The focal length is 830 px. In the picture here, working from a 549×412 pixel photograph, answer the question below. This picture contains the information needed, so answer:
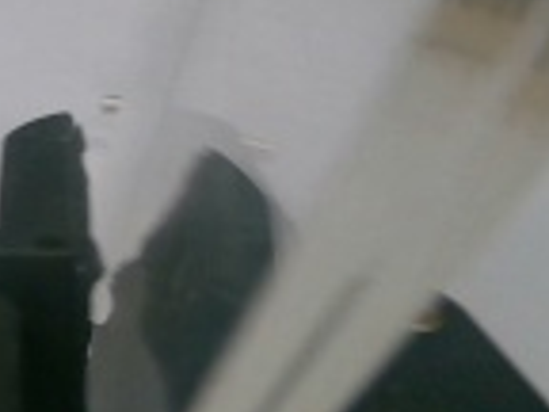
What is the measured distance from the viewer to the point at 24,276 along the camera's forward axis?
2.85 inches

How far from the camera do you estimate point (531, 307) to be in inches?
12.13

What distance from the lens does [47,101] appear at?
33.9 centimetres

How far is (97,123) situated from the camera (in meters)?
0.334

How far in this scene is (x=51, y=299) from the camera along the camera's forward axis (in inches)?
2.89

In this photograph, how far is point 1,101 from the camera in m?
0.334

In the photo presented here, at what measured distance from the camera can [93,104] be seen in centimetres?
34.2

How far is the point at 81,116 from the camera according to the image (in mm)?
336

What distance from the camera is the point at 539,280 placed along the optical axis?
0.317m
